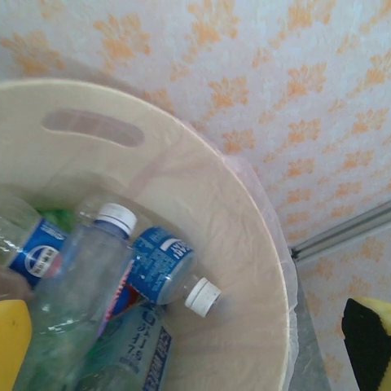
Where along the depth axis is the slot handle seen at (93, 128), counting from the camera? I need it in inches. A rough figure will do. 11 inches
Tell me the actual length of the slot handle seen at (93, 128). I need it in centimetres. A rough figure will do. 8 centimetres
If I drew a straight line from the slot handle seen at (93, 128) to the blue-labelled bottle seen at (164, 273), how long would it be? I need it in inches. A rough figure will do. 6 inches
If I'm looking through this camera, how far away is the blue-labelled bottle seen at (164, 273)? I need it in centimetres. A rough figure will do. 28 centimetres
